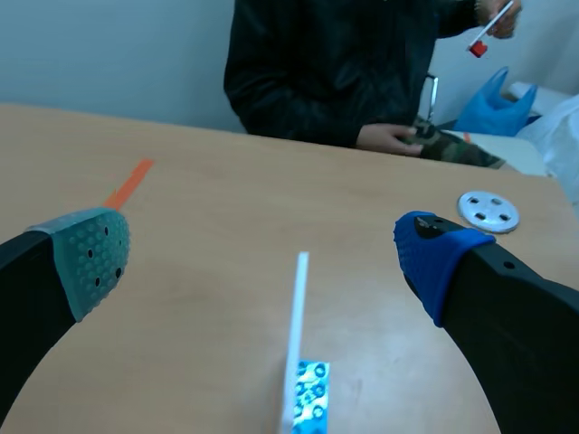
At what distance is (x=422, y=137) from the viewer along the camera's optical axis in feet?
2.763

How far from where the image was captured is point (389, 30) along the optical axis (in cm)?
61.9

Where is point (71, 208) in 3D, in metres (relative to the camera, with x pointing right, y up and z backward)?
(-0.286, 0.009, -0.449)

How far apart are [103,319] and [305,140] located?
0.454 metres

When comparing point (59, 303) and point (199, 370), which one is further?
point (199, 370)

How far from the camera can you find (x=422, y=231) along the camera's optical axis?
103 mm

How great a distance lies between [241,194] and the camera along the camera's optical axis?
0.477m

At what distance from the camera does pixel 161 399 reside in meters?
0.295

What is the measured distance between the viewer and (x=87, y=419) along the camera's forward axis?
282 mm

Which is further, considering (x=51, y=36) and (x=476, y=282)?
(x=51, y=36)

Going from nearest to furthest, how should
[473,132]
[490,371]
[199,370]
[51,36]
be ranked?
[490,371]
[199,370]
[51,36]
[473,132]

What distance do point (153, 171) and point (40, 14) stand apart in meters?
0.544

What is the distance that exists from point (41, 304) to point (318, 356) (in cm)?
27.9

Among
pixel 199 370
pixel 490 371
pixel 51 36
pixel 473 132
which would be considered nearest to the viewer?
pixel 490 371

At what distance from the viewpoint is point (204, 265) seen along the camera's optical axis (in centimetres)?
39.4

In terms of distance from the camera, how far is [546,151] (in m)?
1.242

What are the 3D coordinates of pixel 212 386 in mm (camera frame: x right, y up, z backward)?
(-72, -148, -304)

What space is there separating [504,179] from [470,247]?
495mm

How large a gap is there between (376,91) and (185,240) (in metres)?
0.467

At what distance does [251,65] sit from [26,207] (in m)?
0.421

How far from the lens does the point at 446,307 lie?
96 millimetres

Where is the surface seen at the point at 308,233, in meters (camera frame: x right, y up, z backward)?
(0.016, -0.022, -0.431)

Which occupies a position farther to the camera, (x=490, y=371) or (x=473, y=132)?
(x=473, y=132)
